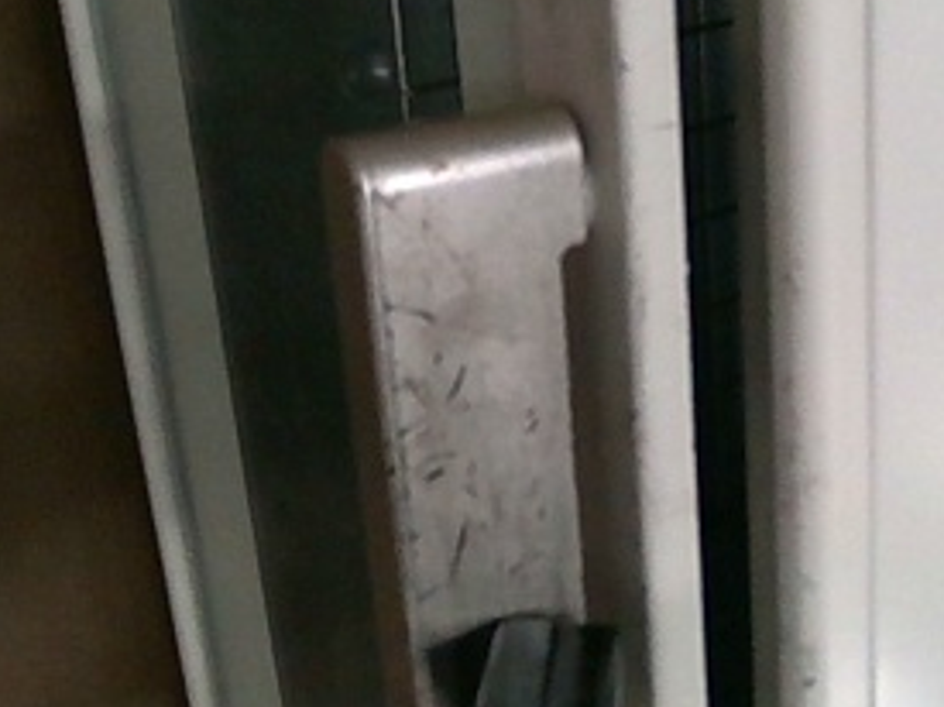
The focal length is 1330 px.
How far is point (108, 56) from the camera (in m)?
0.260
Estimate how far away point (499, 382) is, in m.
0.146
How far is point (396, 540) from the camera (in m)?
0.141
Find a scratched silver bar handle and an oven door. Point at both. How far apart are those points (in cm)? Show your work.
Scratched silver bar handle: at (458, 392), depth ≈ 14.2 cm
Oven door: at (252, 18), depth ≈ 21.5 cm
Offset across the image ≈ 6.8 cm
Depth offset = 21.5 − 14.2 = 7.3 cm
Distance = √(offset across the image² + depth offset²) = √(6.8² + 7.3²) = 10.0 cm
